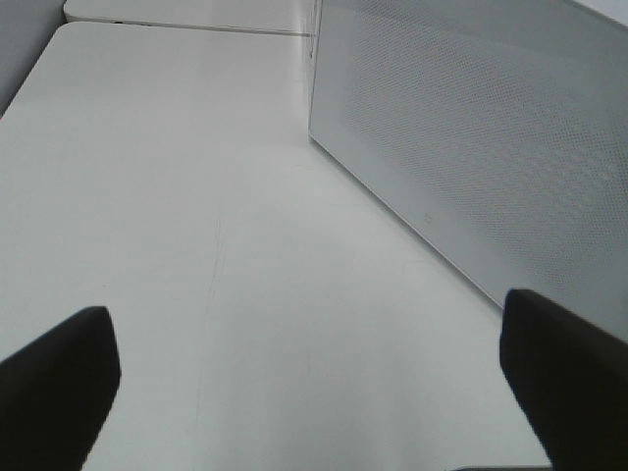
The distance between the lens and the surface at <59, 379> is 9.6 cm.
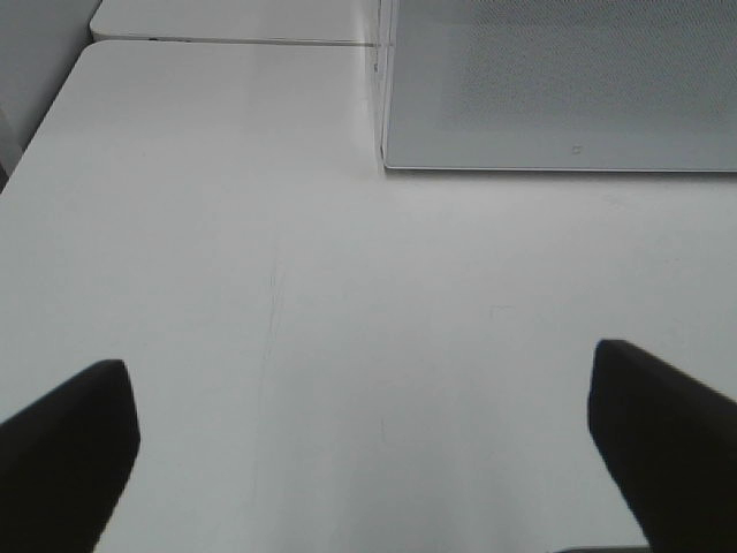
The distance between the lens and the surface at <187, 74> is 64.1 cm.
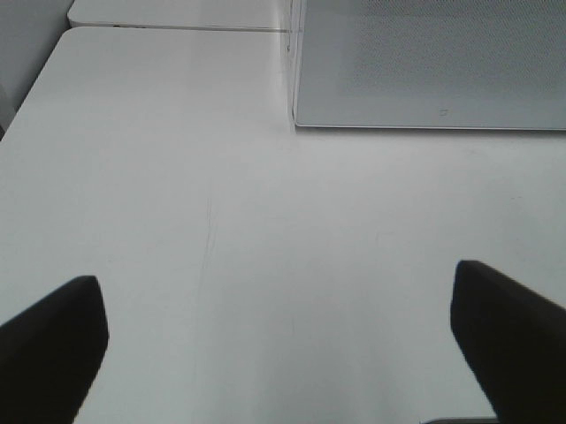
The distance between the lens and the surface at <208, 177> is 51.0 cm.
